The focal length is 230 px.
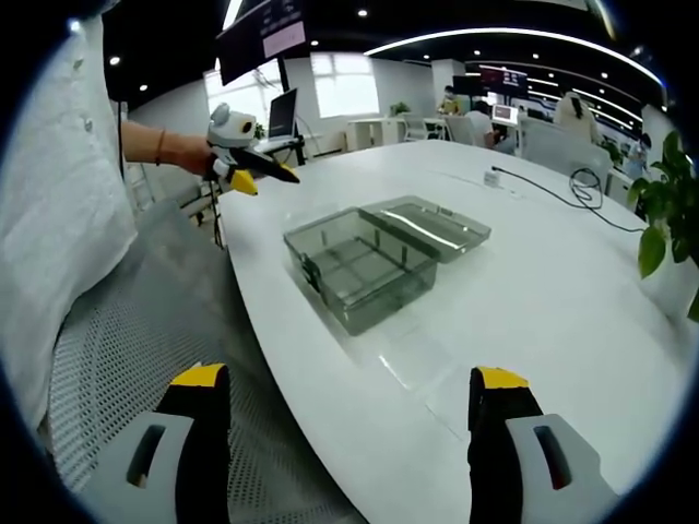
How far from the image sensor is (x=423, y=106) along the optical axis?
500.7cm

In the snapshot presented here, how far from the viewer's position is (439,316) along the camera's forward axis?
218 millimetres

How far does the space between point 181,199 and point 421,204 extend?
292.5 centimetres

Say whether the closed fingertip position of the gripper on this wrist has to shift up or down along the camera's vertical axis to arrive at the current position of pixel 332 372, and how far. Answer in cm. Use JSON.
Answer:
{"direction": "down", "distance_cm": 3.0}

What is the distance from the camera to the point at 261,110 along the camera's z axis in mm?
3704

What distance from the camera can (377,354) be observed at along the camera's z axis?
7.68 inches

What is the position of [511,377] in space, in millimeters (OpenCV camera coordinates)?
(76, 52, 80)

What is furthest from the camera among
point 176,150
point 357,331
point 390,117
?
point 390,117

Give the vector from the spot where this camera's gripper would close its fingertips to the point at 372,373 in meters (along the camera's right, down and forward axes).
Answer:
(0.015, 0.029, 0.055)

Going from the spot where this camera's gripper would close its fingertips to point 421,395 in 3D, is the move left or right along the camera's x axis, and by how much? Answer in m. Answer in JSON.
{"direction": "right", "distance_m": 0.052}

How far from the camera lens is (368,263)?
29.8 cm

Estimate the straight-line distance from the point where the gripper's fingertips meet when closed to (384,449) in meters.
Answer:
0.072

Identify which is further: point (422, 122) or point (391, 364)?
point (422, 122)

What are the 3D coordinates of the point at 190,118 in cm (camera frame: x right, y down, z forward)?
(-320.9, -298.6, 307.4)

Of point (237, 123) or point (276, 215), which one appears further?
point (276, 215)

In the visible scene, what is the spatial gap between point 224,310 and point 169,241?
0.423 feet

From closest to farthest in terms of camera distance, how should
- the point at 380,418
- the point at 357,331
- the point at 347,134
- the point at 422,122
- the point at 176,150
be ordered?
1. the point at 380,418
2. the point at 357,331
3. the point at 176,150
4. the point at 422,122
5. the point at 347,134

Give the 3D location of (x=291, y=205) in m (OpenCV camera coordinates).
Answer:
(-0.138, -0.142, 0.512)

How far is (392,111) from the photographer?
149.28 inches

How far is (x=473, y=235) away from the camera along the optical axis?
0.926 feet

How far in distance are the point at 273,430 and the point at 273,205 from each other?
1.633ft

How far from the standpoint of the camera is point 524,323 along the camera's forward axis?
0.609ft

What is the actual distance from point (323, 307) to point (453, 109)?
4.398 metres

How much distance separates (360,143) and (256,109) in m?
2.393

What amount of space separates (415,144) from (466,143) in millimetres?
1079

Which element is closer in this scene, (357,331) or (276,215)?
(357,331)

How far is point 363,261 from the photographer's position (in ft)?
0.995
